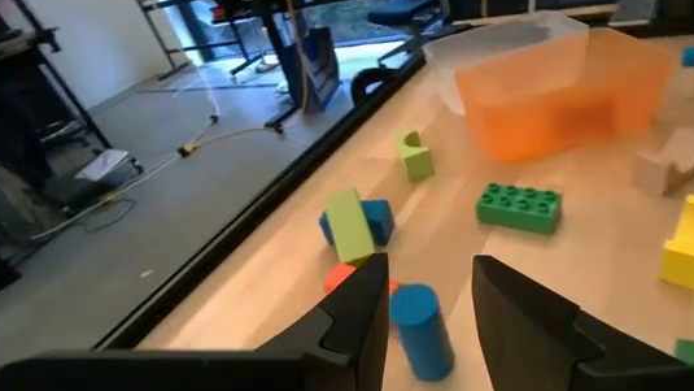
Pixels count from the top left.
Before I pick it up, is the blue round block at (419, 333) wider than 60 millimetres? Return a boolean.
false
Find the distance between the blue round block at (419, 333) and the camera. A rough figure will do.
23 centimetres
